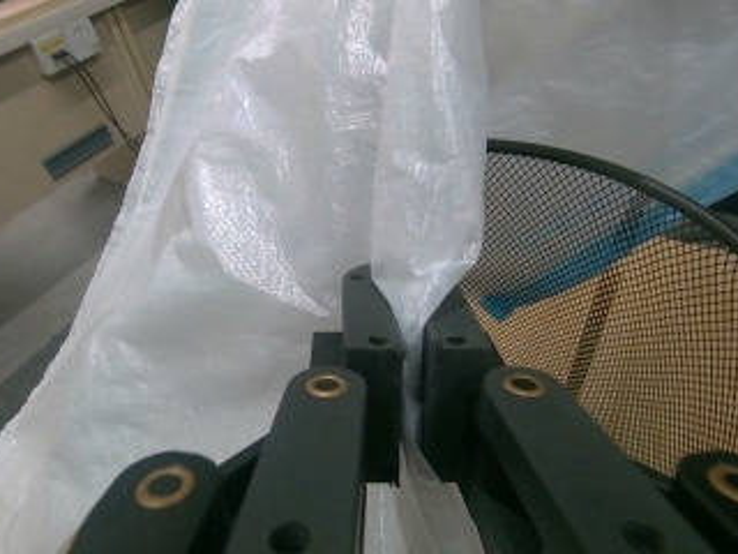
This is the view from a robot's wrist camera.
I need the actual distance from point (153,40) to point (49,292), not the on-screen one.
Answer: Just about 0.83 m.
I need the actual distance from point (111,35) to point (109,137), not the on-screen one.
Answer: Just about 0.28 m.
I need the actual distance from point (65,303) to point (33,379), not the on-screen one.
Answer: Just about 0.27 m.
